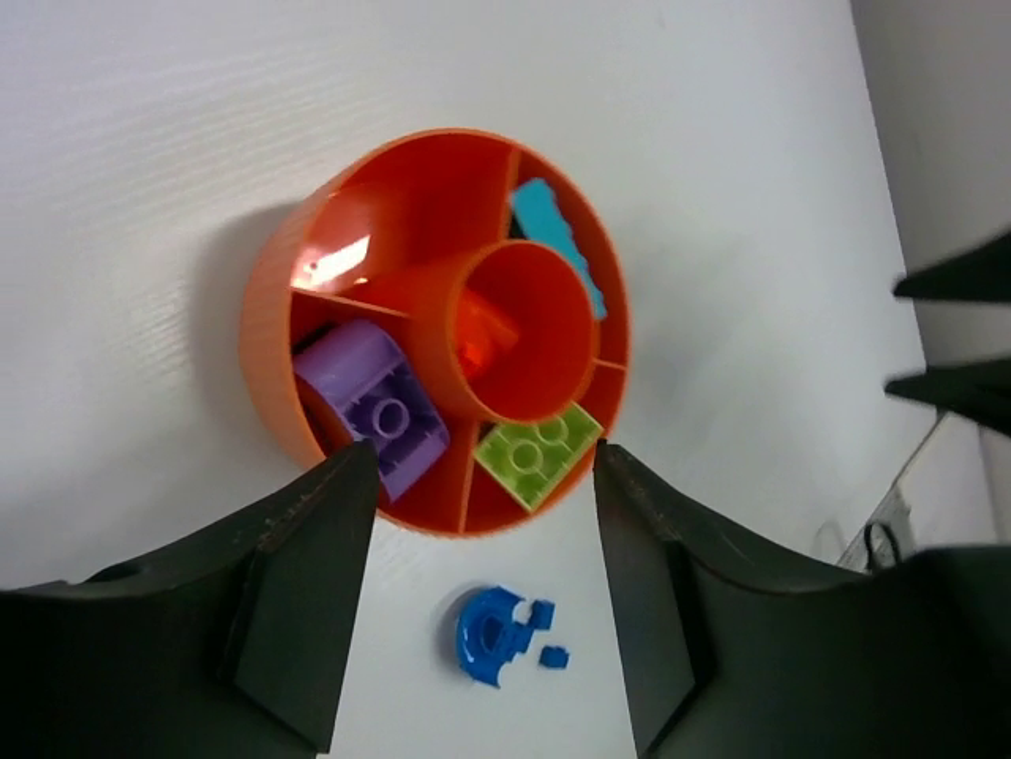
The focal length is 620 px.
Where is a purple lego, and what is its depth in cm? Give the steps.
Position in the image: (356, 367)
Endpoints: (327, 334), (427, 467)
Span in the image = sqrt((427 - 327)^2 + (467 - 334)^2) = 166 px
Real span: about 5.8 cm
Depth = focal length * real span / span in the image = 620 * 5.8 / 166 = 21.7 cm
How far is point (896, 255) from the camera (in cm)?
62.5
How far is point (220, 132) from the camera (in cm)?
25.9
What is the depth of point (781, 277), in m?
0.503
